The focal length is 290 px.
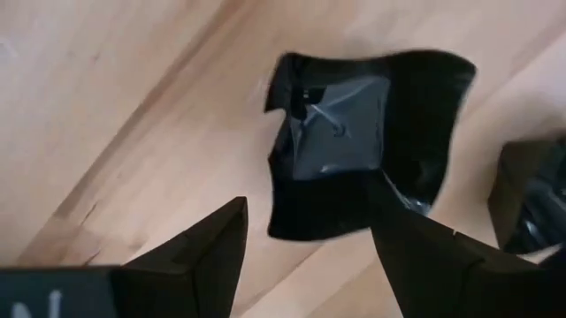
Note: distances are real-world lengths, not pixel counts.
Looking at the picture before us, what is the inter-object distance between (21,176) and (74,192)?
0.022 m

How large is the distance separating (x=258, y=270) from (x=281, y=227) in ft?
0.230

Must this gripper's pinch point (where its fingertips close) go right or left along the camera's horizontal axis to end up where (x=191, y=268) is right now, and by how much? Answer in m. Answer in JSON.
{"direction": "left", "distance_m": 0.029}

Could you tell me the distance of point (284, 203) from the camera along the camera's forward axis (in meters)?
0.134

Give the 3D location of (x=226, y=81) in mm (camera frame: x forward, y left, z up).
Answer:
(132, 27, 37)

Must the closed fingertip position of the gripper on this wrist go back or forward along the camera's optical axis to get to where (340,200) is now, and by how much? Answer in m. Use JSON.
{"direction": "forward", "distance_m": 0.026}

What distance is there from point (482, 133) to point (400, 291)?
14.3 centimetres

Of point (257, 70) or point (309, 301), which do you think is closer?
point (257, 70)

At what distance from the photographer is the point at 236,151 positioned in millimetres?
150

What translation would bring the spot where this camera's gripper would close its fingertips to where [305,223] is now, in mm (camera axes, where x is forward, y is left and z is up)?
(31, 0, -11)

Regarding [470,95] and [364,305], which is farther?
[364,305]

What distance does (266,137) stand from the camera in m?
0.149

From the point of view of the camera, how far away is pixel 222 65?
129 mm

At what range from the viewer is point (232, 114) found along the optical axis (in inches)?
5.52

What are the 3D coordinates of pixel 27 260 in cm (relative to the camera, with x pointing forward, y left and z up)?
(15.4, 14.0, -5.3)

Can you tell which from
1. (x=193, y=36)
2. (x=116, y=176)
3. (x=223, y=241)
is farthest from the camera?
(x=116, y=176)

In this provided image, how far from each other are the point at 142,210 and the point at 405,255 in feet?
0.438

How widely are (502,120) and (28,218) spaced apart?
273 mm

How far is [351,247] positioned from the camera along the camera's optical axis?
0.667 feet

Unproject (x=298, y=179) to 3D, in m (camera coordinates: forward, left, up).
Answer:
(0.128, -0.006, -0.008)

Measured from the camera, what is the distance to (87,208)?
0.483 ft

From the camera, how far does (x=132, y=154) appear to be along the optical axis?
139 millimetres

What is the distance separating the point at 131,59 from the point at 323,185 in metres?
0.099

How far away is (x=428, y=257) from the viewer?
0.070m

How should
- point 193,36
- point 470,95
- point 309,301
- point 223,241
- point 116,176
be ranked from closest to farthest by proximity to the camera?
point 223,241, point 193,36, point 116,176, point 470,95, point 309,301

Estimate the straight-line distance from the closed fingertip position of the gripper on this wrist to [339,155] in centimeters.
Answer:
3.0
